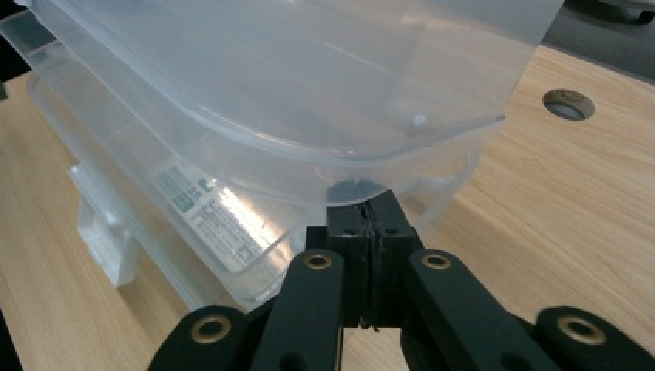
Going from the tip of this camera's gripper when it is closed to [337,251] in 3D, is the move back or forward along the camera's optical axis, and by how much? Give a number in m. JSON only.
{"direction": "back", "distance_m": 0.032}

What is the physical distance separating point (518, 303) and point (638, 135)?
231 millimetres

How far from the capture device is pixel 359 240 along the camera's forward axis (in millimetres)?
80

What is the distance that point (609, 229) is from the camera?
0.273m

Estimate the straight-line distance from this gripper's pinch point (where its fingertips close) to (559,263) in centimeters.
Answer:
23.3

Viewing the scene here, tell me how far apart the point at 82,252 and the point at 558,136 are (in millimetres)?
460

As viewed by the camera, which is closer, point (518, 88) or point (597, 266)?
point (597, 266)

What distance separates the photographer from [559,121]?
0.346 meters

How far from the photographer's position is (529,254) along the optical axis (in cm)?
26.5

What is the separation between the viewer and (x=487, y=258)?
0.871 feet

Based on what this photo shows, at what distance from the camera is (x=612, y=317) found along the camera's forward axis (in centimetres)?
23.5

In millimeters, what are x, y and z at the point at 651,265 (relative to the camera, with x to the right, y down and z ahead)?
(247, 61, 254)

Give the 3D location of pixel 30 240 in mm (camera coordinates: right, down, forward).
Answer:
(-267, 50, 300)

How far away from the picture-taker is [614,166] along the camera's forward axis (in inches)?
12.18

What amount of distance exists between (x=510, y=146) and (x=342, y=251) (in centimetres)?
31.2

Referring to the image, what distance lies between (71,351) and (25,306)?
0.062 meters

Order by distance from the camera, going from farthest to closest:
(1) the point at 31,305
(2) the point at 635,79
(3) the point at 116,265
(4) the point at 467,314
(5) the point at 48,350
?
(2) the point at 635,79 → (1) the point at 31,305 → (5) the point at 48,350 → (3) the point at 116,265 → (4) the point at 467,314

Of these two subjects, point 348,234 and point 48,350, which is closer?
point 348,234

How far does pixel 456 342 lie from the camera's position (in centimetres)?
5.2

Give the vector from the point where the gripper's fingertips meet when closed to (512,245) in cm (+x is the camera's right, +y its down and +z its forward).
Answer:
(14.1, 4.2, 15.8)

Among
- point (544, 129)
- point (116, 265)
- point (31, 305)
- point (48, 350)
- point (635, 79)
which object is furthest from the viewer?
point (635, 79)

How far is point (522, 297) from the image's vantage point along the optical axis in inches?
9.69

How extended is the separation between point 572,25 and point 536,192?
1600 mm

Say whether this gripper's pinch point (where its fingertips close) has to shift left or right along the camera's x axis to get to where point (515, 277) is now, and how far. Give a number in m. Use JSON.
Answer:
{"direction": "right", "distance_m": 0.135}

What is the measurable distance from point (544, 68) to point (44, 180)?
1.860ft

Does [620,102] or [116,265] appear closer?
[116,265]

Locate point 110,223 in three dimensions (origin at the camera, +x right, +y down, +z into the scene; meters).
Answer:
(-0.126, 0.022, 0.195)
